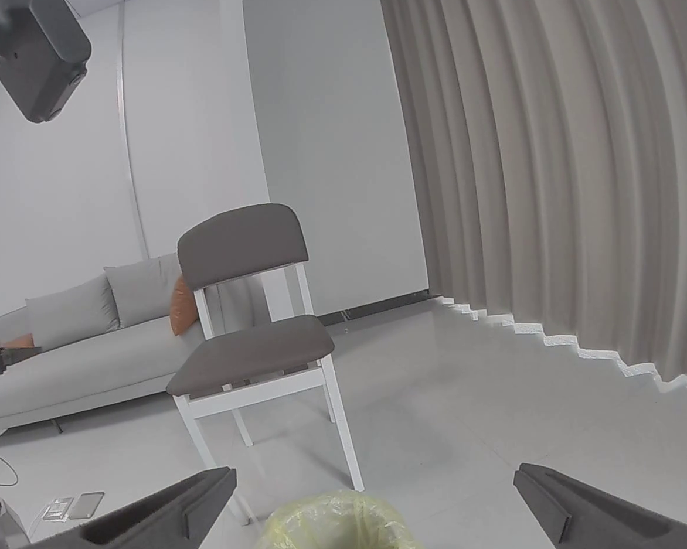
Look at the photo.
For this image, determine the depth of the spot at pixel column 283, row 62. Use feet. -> 6.6
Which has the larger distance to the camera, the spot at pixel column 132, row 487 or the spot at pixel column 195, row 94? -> spot at pixel column 195, row 94
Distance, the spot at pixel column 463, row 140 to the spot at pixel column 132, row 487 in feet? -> 7.5
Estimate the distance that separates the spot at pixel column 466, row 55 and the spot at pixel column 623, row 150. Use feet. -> 3.5
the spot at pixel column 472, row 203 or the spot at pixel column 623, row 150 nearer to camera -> spot at pixel column 623, row 150
